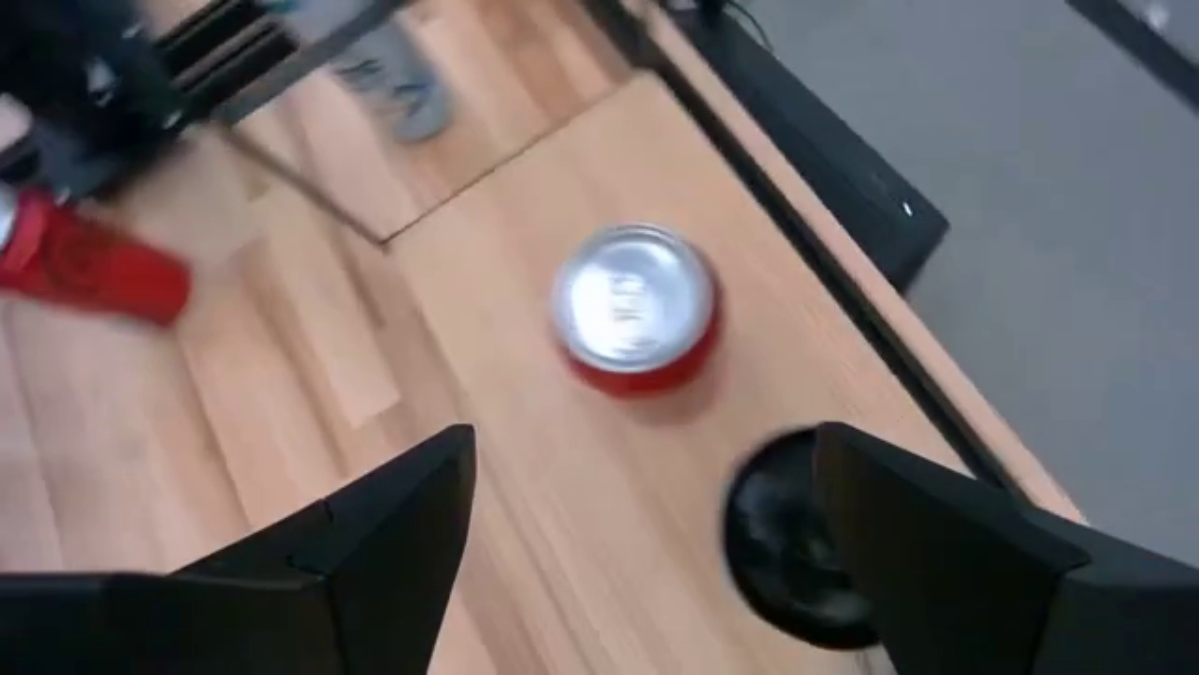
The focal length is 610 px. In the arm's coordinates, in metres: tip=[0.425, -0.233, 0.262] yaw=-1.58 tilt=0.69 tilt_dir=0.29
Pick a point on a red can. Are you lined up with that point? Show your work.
Red can: at (81, 265)
Going straight down, the gripper lands at: (711, 495)
Error right in the picture ≈ -0.378 m
Error up in the picture ≈ 0.138 m
Picture right, in the arm's axes = (cos(yaw), sin(yaw)) = (cos(-1.58), sin(-1.58)) = (-0.009, -1.000)
Picture up, in the arm's axes = (-sin(yaw), cos(yaw)) = (1.000, -0.009)
Move = error right × picture right + error up × picture up = -0.378 × (-0.009, -1.000) + 0.138 × (1.000, -0.009) = (0.141, 0.377) m
Target = tip + move = (0.425, -0.233) + (0.141, 0.377) = (0.566, 0.144) m
Length of the move = √(0.141² + 0.377²) = 0.403 m
Lined up (within 0.02 m)? 0.403 ≥ 0.02, so no
